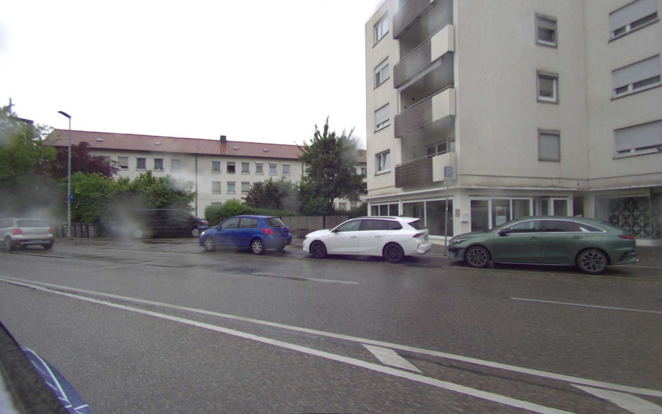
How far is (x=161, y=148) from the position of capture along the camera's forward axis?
43.7 meters

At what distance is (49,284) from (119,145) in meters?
40.4

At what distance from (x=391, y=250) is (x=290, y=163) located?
39073 mm

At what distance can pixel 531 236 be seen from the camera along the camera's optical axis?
9162mm

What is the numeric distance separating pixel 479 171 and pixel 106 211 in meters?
24.6

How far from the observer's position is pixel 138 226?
2251 centimetres

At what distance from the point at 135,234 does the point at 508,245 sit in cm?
2175

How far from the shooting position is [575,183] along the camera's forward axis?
17.1 m

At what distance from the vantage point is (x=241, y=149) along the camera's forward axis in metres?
48.7

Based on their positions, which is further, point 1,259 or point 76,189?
point 76,189

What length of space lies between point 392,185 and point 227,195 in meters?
30.2

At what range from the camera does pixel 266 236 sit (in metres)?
13.4

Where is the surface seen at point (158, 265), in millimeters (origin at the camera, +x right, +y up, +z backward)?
(-5245, -1826, -10791)

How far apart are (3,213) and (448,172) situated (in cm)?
3311

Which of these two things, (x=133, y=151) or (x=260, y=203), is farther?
(x=133, y=151)

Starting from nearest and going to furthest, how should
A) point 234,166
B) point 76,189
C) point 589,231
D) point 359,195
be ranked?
point 589,231 → point 76,189 → point 359,195 → point 234,166

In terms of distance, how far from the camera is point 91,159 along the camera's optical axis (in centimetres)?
3302

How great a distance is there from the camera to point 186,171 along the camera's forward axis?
143 ft

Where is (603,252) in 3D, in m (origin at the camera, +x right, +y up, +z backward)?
(6.83, -1.10, -8.45)

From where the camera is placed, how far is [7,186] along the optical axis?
2760 cm

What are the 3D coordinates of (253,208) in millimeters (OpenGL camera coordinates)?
(-5853, -194, -27909)

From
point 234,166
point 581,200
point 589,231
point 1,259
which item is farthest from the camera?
point 234,166

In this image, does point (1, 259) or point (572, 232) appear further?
point (1, 259)
